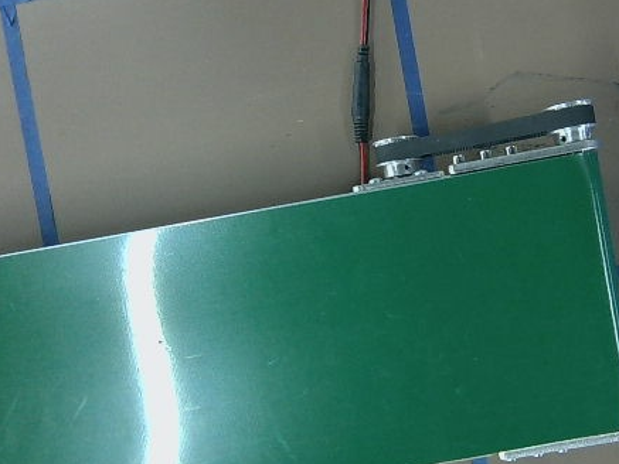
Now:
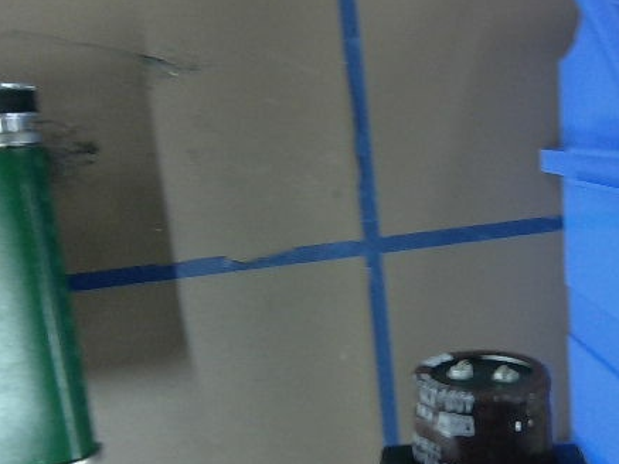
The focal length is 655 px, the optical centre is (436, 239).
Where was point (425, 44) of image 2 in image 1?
out of view
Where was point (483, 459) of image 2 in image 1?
moved
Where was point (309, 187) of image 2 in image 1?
out of view
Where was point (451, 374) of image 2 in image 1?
moved
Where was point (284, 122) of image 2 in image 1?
out of view
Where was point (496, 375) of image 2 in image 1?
out of view
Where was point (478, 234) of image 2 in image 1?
out of view
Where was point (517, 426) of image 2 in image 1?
moved
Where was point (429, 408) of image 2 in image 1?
moved
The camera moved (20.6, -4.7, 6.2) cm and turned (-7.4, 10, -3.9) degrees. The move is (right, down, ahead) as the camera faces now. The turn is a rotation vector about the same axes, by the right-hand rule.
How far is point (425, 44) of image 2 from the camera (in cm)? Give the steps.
Match in image 1: out of view, so can't triangulate
Depth by eye ≈ 36.7 cm
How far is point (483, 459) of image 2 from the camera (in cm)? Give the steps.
Match in image 1: it moved, so can't triangulate
Depth by eye ≈ 13.1 cm
